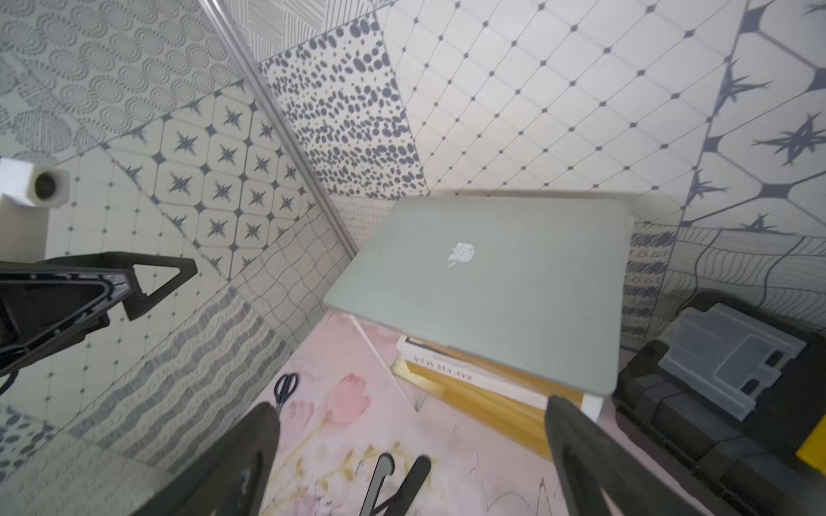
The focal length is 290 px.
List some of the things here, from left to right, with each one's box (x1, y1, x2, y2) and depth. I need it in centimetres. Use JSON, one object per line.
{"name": "black scissors", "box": [274, 373, 299, 415], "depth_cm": 75.5}
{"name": "silver laptop", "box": [324, 197, 633, 396], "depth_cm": 27.5}
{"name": "yellow book", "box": [391, 356, 551, 460], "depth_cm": 38.2}
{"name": "white book", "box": [397, 335, 548, 411], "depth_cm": 47.4}

